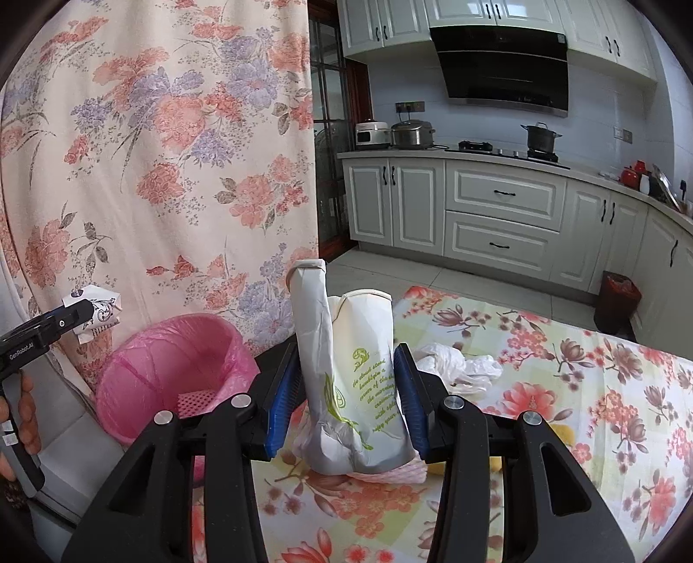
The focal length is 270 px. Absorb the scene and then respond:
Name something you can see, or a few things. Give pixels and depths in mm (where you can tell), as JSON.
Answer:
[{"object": "crumpled white plastic bag", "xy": [455, 364], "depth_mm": 270}, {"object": "dark red floor bin", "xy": [617, 298]}, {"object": "floral tablecloth", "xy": [584, 411]}]

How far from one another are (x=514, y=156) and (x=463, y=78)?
0.705m

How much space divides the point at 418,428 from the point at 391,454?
0.017 m

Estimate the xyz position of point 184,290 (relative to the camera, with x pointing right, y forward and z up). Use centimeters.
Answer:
(-30.0, 42.6, -0.8)

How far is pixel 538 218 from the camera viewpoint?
3.873ft

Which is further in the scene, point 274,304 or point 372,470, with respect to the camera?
point 274,304

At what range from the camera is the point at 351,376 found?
0.093 meters

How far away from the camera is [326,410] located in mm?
82

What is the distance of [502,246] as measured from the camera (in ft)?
4.591

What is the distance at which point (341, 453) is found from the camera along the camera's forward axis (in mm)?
79

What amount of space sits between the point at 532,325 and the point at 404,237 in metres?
1.500

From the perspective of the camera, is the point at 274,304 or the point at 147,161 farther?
the point at 274,304

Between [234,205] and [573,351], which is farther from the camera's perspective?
[234,205]

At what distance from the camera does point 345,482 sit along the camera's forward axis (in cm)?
21.2

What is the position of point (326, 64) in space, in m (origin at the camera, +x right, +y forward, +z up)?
(-0.175, 1.601, 1.793)

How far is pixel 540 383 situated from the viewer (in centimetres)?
26.6

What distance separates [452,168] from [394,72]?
113.5 cm

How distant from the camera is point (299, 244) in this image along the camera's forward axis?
63.9 cm
